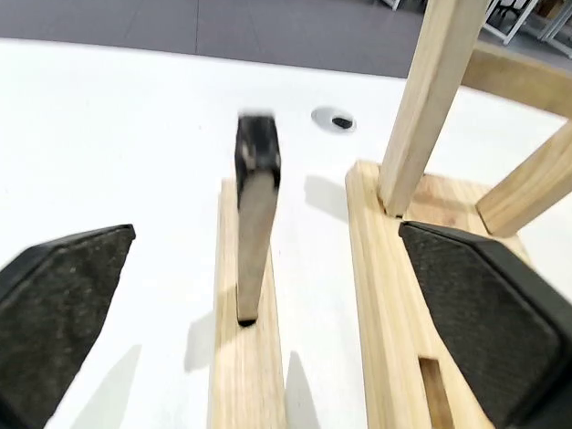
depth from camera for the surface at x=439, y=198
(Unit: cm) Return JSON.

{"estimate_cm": 25.5}

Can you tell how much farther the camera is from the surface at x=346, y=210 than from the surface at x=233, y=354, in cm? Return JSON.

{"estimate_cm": 11.1}

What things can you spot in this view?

Wooden pieces, gripper fingers, tabletop, floor, metal legs

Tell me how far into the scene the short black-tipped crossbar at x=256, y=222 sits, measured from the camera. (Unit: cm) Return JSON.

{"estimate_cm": 8.0}

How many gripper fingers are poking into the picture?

There are two gripper fingers.

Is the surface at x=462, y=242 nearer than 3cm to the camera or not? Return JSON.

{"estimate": false}

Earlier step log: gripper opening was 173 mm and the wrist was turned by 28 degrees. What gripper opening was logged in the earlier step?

The logged gripper opening was 173 mm.

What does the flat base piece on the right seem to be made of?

Light-coloured wood

